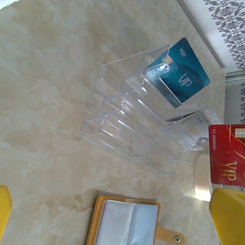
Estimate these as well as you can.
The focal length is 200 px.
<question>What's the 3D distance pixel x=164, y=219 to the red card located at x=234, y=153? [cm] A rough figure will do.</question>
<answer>Roughly 24 cm in a straight line.</answer>
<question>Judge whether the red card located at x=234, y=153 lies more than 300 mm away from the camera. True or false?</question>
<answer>False.</answer>
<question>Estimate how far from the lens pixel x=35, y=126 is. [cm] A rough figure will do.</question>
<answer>Its depth is about 19 cm.</answer>
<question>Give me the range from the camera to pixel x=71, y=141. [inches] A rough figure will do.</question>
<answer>Roughly 9 in from the viewpoint.</answer>
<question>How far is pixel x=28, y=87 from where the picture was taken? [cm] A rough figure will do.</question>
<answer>Roughly 19 cm.</answer>
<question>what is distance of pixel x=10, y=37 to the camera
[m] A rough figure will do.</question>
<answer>About 0.18 m from the camera.</answer>
